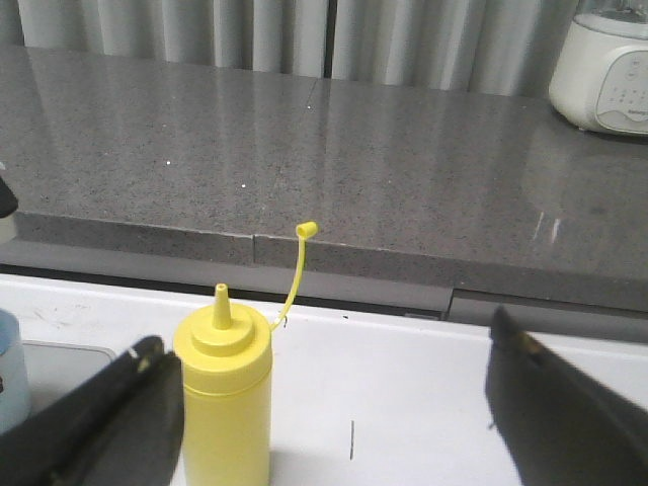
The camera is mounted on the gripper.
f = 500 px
The fingertips would come level with the bottle at x=224, y=341 after a forward move of 15 cm.
The sideways correction needed to align the end effector with the bottle at x=224, y=341 is 6 cm left.
